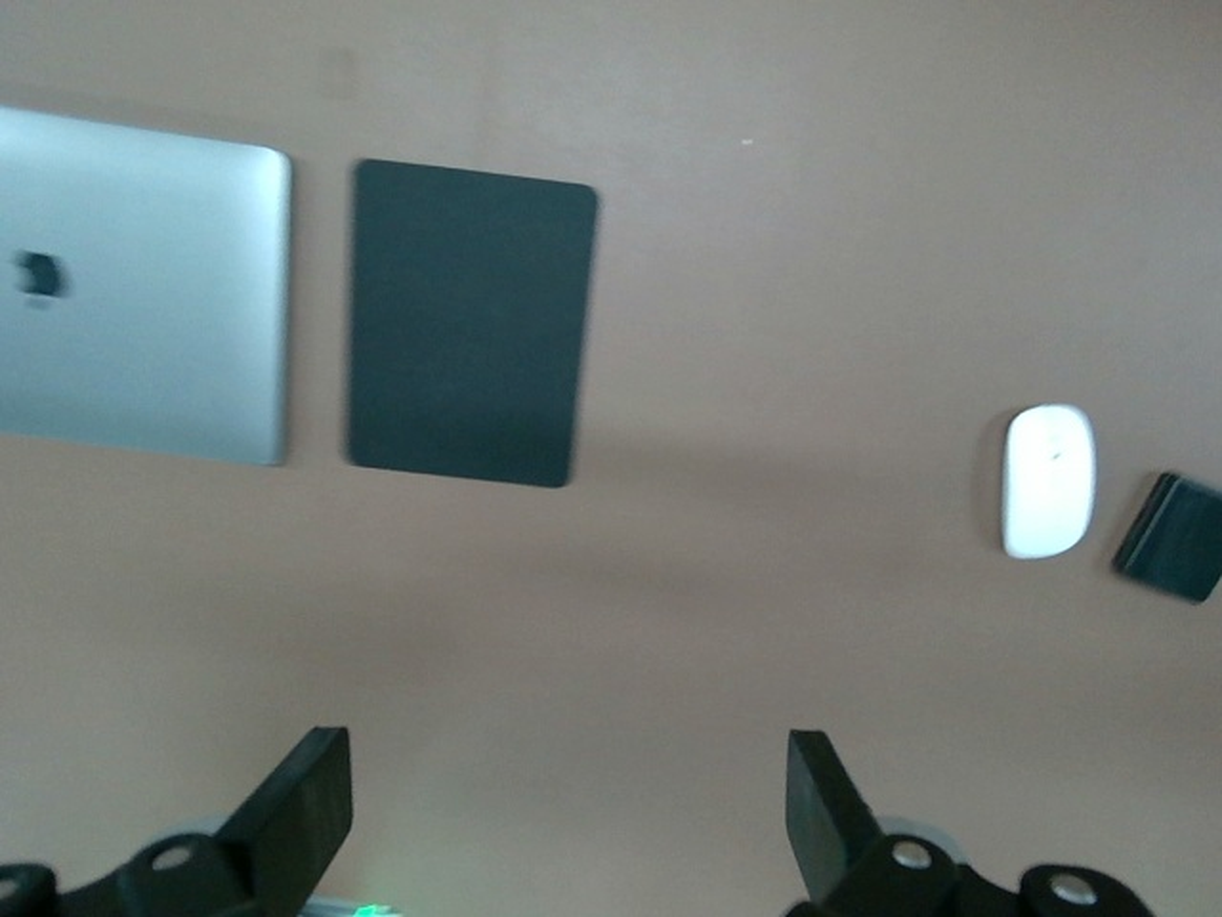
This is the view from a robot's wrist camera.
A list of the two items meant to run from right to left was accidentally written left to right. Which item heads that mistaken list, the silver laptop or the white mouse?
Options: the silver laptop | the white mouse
the silver laptop

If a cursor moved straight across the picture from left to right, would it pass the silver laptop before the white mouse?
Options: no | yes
yes

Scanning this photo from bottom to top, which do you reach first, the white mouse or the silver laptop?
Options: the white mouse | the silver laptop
the white mouse

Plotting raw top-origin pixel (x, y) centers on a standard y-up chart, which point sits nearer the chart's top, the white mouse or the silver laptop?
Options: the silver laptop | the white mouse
the white mouse

